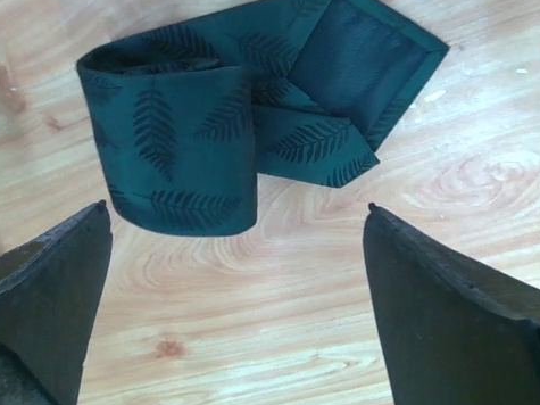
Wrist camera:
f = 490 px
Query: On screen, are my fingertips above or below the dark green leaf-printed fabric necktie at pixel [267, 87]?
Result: below
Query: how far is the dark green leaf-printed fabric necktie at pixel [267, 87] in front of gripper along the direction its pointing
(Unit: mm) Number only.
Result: 85
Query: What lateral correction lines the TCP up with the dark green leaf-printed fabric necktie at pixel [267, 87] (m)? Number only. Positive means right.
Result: 0.013
